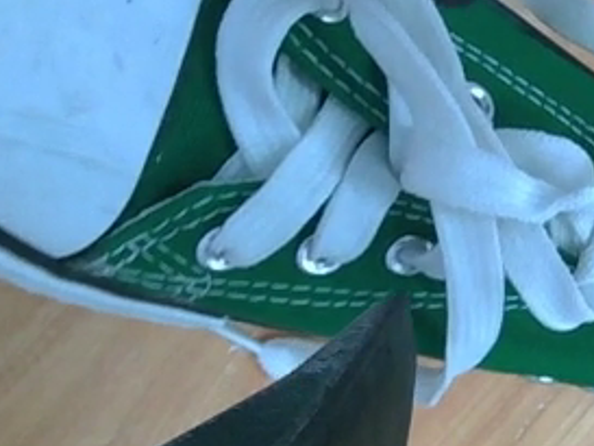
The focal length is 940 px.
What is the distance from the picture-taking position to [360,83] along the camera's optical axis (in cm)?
17.2

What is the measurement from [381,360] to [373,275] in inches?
2.41

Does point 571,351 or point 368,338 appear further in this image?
point 571,351

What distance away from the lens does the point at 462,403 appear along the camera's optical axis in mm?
251

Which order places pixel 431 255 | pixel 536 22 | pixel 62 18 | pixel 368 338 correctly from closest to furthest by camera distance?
pixel 368 338 < pixel 62 18 < pixel 431 255 < pixel 536 22

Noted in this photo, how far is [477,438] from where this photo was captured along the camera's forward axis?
0.255m

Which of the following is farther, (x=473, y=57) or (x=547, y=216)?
(x=473, y=57)

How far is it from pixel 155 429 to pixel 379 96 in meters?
0.095

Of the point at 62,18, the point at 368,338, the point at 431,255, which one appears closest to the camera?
the point at 368,338

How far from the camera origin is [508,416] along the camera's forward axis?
25.7cm

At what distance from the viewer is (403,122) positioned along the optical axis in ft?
0.561

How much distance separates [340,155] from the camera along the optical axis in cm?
17.3

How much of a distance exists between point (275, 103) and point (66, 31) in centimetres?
3.3

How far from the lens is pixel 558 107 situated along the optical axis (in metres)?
0.188

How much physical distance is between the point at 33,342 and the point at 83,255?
46 mm

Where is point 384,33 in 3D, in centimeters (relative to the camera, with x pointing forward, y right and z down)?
(16.5, 1.5, -3.3)

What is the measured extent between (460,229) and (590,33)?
6.2cm

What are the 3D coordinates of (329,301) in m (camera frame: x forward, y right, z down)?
(0.184, 0.007, 0.015)

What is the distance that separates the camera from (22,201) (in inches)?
6.47

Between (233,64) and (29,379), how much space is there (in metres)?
0.085

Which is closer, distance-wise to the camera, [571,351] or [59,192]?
[59,192]

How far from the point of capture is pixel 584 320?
0.558 feet

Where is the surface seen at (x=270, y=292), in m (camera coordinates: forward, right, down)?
(0.180, -0.004, 0.013)
